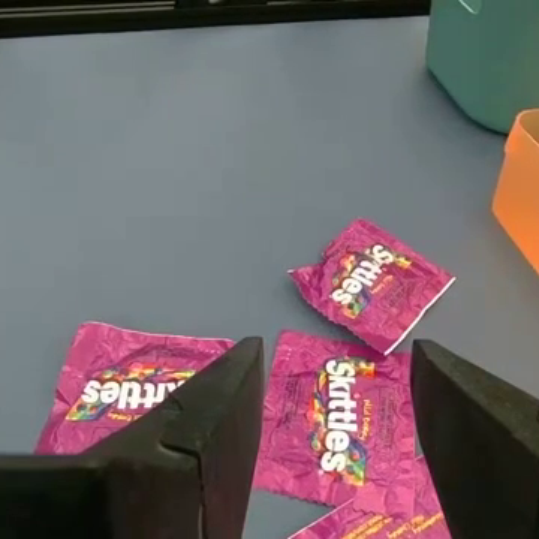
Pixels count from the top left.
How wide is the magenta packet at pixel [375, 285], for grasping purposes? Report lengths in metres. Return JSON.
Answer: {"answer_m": 0.067}
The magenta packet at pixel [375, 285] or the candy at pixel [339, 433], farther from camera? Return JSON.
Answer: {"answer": "magenta packet"}
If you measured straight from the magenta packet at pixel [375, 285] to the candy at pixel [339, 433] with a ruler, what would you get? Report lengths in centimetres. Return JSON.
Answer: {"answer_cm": 8.9}
